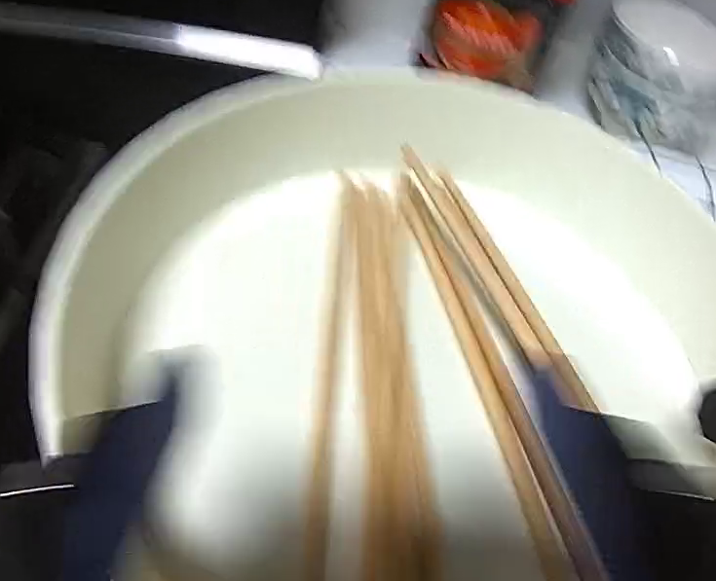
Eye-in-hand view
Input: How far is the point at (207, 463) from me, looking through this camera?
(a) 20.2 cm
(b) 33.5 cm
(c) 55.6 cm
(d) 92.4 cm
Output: a
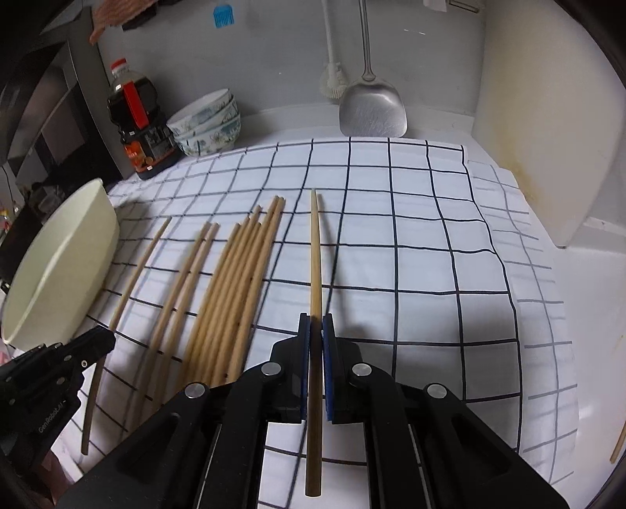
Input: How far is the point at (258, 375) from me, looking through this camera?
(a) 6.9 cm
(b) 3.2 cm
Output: a
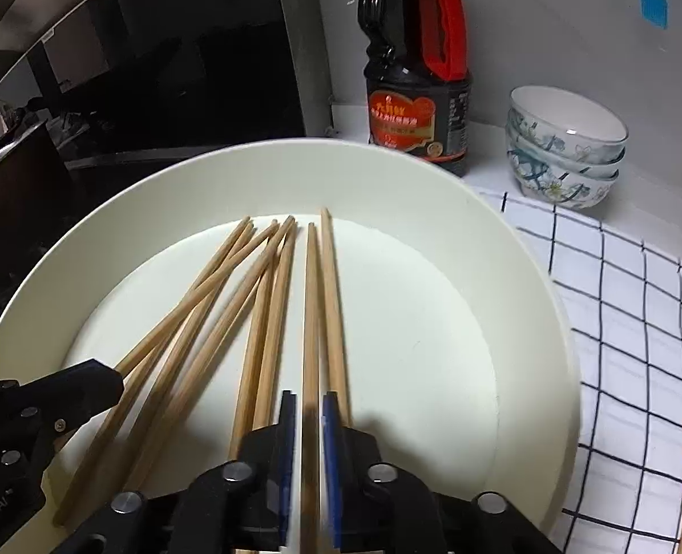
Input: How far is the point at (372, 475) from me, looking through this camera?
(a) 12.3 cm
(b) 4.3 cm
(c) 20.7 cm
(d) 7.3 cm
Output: d
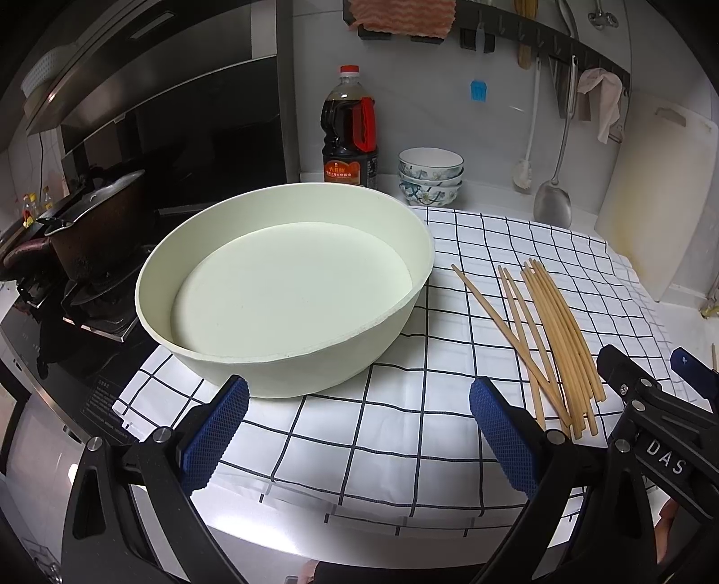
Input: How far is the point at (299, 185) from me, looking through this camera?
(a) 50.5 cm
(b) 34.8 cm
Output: b
